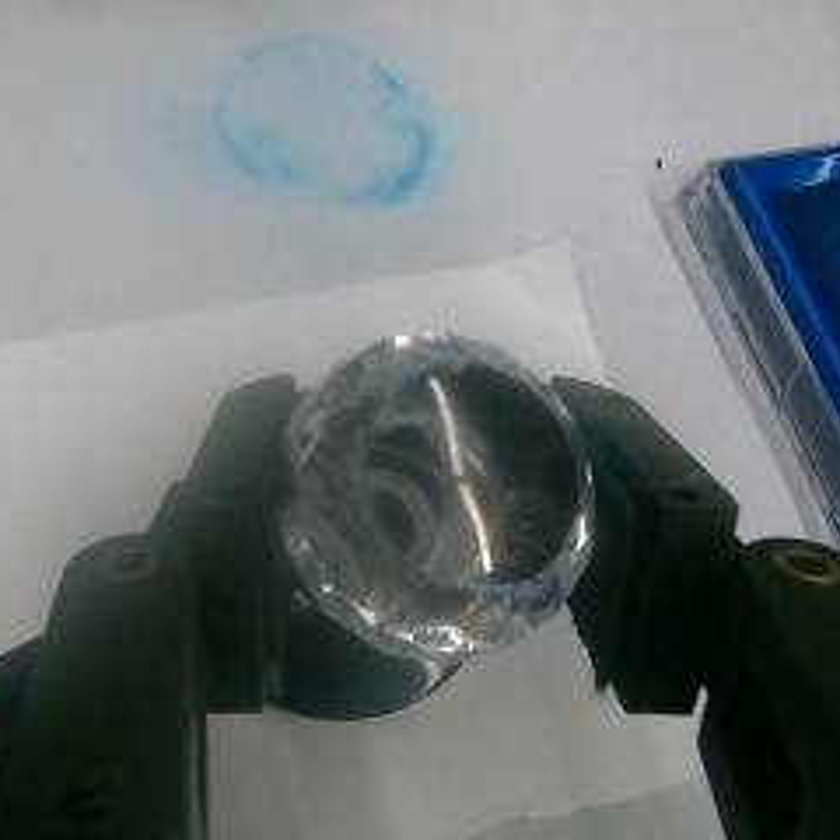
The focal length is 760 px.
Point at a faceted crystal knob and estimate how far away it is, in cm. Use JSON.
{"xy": [439, 509], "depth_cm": 8.7}
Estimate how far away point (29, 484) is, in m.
0.13
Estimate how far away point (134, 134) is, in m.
0.16
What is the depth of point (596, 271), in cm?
17.2
